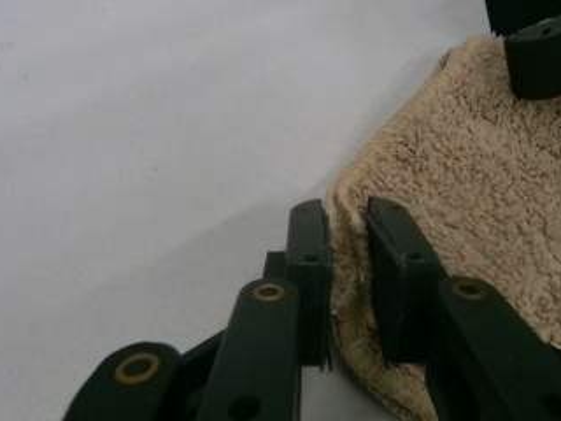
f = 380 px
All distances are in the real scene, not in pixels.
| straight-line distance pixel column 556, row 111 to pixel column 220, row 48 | 5.0 inches |
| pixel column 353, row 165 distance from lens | 4.4 inches |
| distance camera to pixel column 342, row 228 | 3.8 inches |
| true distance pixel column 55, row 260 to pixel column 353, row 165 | 3.4 inches |
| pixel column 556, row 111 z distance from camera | 5.3 inches |
